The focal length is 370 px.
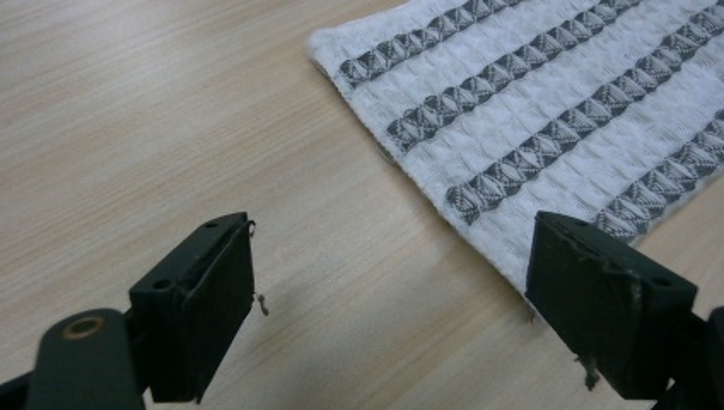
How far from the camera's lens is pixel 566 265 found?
0.078m

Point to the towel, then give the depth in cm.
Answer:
(547, 120), 14.9 cm

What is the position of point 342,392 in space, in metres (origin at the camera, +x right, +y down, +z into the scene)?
(-0.006, 0.053, 0.104)

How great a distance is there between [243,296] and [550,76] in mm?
152

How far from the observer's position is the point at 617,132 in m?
0.147

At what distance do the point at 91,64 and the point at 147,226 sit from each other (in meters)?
0.085

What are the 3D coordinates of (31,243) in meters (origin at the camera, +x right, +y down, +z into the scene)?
(-0.109, 0.013, 0.121)

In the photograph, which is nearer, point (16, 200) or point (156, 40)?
point (16, 200)

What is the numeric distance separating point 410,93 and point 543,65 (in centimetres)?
6.2

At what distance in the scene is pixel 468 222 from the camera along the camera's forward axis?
5.05 inches

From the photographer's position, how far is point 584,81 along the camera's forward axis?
15.9 centimetres

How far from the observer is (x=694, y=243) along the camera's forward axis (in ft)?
0.419

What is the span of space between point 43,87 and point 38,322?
0.319 ft

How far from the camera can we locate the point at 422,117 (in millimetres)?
147

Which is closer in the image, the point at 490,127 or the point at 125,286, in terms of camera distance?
the point at 125,286

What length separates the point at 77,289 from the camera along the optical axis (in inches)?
4.51

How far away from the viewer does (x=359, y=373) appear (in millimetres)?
106
